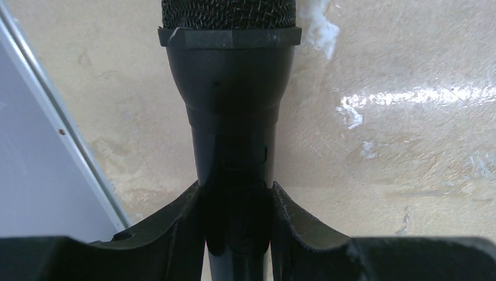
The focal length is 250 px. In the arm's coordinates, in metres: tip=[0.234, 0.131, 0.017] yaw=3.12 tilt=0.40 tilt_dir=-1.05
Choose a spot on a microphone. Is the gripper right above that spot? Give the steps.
Microphone: at (230, 39)
Spot straight below the gripper: (238, 183)
Offset right in the picture: about 0.009 m, ignoring height (the point only appears left of the landing spot because of the viewpoint)
Offset up in the picture: about 0.084 m
Picture right, in the arm's axes = (cos(yaw), sin(yaw)) = (cos(3.12), sin(3.12)) = (-1.000, 0.022)
Picture up, in the arm's axes = (-sin(yaw), cos(yaw)) = (-0.022, -1.000)
Move = offset right * picture right + offset up * picture up = 0.009 * (-1.000, 0.022) + 0.084 * (-0.022, -1.000) = (-0.011, -0.084) m
New position = tip + move = (0.234, 0.131) + (-0.011, -0.084) = (0.223, 0.047) m
Length of the move = sqrt((-0.011)^2 + (-0.084)^2) = 0.085 m
Lined up (within 0.02 m)? 0.085 >= 0.02, so no
